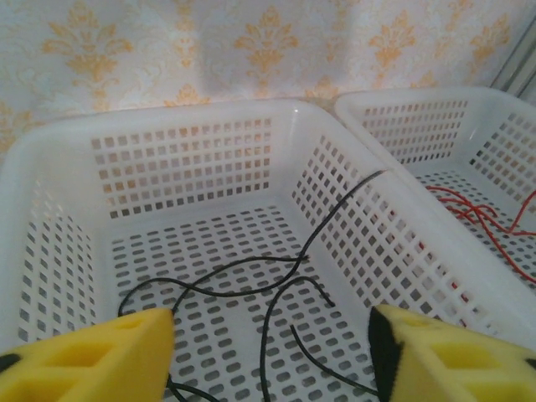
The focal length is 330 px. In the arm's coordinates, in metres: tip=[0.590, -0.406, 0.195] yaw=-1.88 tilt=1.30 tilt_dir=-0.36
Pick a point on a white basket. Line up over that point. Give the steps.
White basket: pixel (118, 200)
Spot straight below the gripper: below the picture
Gap right in the picture ≈ -0.119 m
Gap up in the picture ≈ 0.179 m
Picture right, in the arm's axes = (cos(yaw), sin(yaw)) = (cos(-1.88), sin(-1.88)) = (-0.304, -0.953)
Picture up, in the arm's axes = (-sin(yaw), cos(yaw)) = (0.953, -0.304)
Move = gap right × picture right + gap up × picture up = -0.119 × (-0.304, -0.953) + 0.179 × (0.953, -0.304) = (0.207, 0.059) m
Target = tip + move = (0.590, -0.406) + (0.207, 0.059) = (0.797, -0.347) m
Distance to move = √(0.207² + 0.059²) = 0.215 m
Lined up to begin with (within 0.02 m)? 0.215 ≥ 0.02, so no
